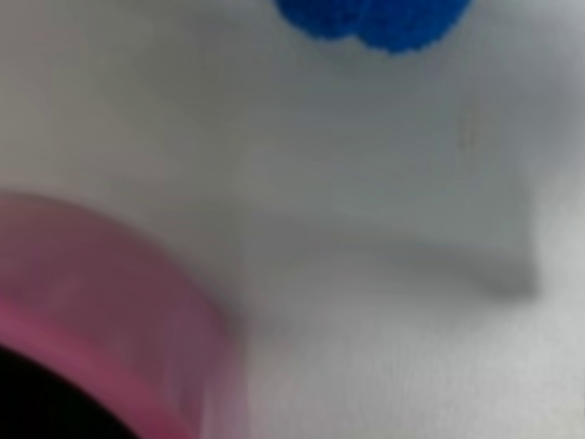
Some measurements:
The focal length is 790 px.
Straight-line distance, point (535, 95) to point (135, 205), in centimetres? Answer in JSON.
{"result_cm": 6.2}

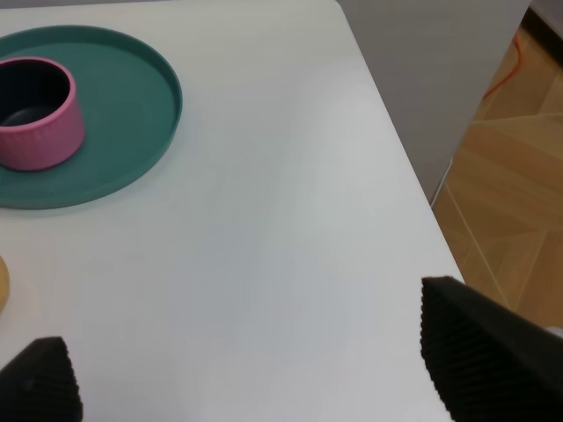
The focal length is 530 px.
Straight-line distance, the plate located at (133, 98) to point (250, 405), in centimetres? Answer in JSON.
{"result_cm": 31.0}

